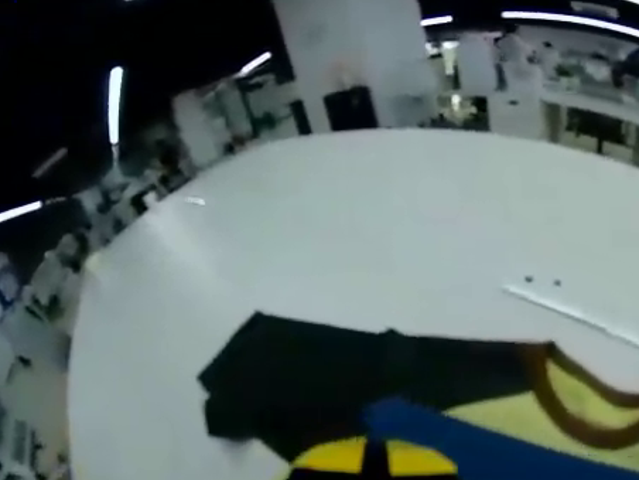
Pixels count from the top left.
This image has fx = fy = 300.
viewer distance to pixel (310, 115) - 10 ft
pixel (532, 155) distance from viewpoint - 2 ft
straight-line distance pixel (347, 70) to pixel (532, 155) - 7 ft
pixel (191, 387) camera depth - 1 ft
